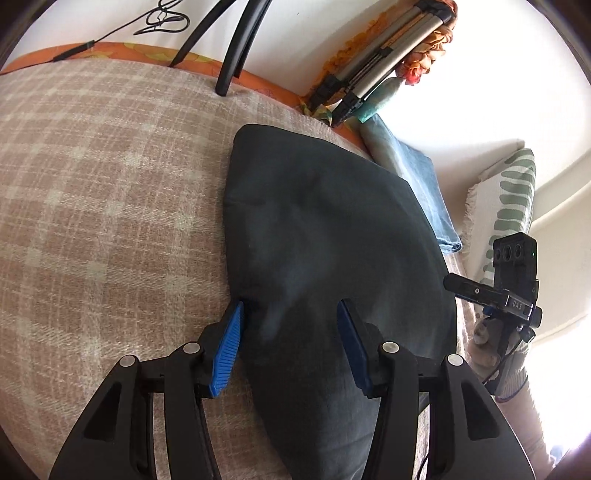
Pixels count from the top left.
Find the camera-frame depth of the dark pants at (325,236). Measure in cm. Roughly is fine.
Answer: Roughly 16 centimeters.
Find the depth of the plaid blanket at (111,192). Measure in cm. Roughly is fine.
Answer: Roughly 11 centimeters.
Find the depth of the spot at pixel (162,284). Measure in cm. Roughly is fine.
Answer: Roughly 10 centimeters.
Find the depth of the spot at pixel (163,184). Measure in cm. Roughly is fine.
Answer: Roughly 13 centimeters.
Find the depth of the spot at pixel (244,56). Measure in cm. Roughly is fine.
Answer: Roughly 22 centimeters.
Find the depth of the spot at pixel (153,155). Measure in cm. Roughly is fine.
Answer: Roughly 13 centimeters.
